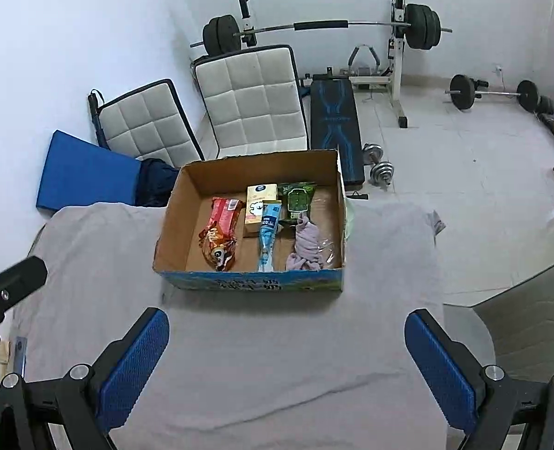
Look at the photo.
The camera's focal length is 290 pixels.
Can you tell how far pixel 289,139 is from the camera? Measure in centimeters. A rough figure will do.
Approximately 117 cm.
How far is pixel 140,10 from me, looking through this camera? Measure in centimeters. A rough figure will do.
It's 111 cm away.
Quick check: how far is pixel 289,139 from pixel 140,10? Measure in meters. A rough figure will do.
About 1.16 m.
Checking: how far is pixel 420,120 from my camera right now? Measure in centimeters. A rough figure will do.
I'd estimate 172 cm.
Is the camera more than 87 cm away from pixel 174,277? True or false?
false
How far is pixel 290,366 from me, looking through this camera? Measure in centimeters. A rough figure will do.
Close to 43 cm.
